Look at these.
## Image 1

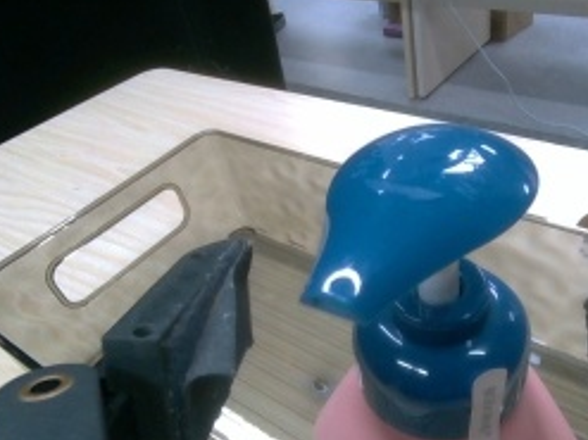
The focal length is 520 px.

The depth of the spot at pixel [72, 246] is 10.9 inches.
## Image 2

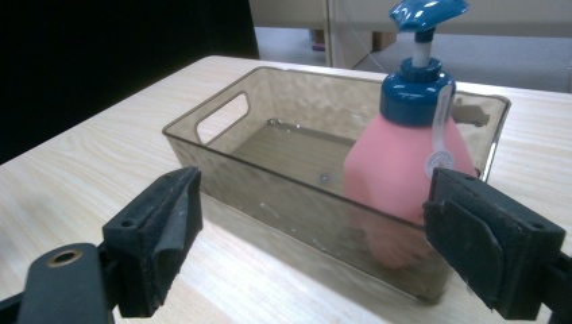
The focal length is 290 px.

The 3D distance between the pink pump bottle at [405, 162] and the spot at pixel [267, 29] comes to 127.8 inches.
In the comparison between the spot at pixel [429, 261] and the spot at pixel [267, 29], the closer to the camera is the spot at pixel [429, 261].
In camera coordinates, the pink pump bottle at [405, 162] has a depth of 6.3 inches.
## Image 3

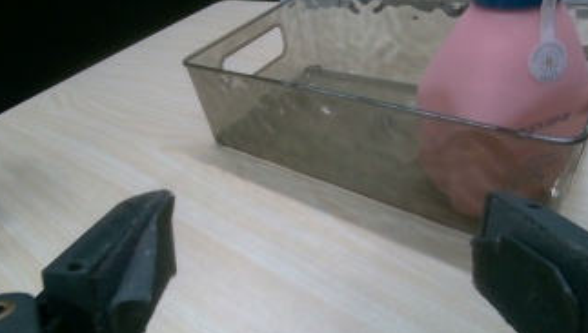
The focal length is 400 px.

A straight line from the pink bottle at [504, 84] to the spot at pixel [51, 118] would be 18.3 inches long.
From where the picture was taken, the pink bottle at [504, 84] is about 7.1 inches away.
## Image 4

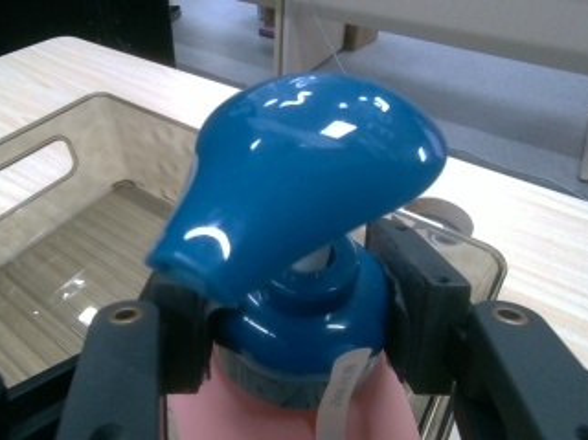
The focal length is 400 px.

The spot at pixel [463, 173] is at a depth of 13.6 inches.
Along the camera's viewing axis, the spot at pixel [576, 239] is 11.7 inches out.
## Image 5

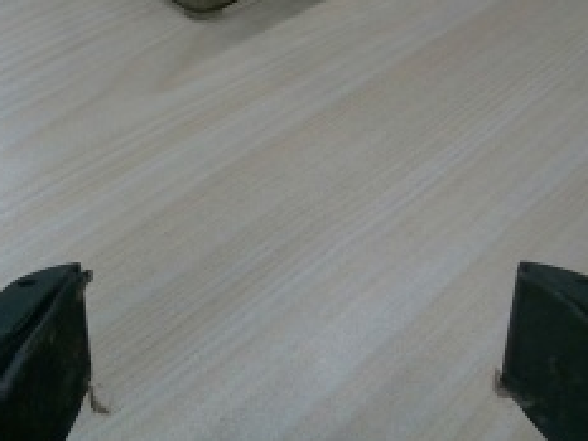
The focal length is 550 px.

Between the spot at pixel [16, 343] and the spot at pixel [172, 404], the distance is 2.7 inches.
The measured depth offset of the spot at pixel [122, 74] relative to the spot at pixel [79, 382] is 5.4 inches.
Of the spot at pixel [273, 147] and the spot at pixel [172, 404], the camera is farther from the spot at pixel [273, 147].
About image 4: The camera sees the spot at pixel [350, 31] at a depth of 77.3 inches.
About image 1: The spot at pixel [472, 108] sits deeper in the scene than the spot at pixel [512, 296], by 64.1 inches.
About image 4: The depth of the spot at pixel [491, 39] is 52.8 inches.
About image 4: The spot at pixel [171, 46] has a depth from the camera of 50.6 inches.
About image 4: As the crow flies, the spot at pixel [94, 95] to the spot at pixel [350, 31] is 76.4 inches.
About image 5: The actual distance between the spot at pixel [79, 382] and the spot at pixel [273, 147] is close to 4.9 inches.
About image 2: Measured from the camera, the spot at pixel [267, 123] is 15.7 inches away.
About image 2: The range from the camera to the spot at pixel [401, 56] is 78.4 inches.
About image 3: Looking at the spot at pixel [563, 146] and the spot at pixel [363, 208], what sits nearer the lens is the spot at pixel [563, 146].
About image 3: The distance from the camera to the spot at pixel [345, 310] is 8.1 inches.
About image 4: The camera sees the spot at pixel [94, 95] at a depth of 10.0 inches.
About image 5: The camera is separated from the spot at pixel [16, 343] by 2.8 inches.
